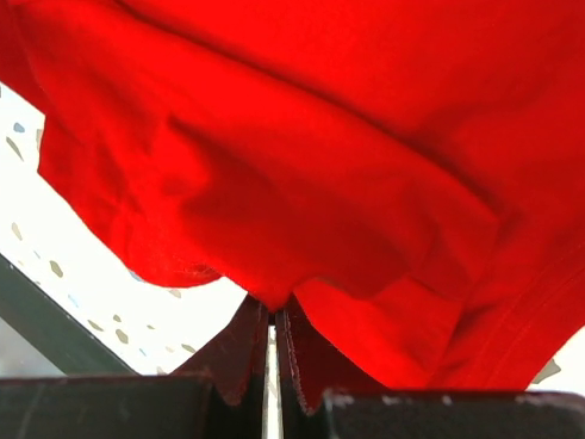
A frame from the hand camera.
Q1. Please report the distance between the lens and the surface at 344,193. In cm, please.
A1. ~16.5 centimeters

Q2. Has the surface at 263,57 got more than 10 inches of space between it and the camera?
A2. No

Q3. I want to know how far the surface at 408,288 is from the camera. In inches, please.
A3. ~6.8 inches

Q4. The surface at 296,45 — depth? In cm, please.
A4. ~15.3 centimeters

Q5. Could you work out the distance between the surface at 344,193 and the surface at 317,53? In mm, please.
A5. ~47 millimeters

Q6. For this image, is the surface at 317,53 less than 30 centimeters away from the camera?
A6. Yes

